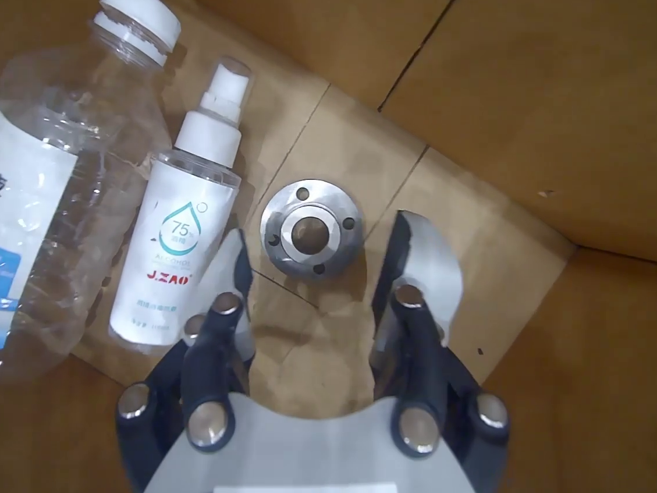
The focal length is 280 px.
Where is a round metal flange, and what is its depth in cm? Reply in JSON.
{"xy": [310, 225], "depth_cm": 15.4}
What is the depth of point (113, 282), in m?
0.159
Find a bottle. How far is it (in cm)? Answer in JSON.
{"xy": [191, 191], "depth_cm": 11.9}
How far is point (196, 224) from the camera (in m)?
0.124
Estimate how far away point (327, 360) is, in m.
0.167
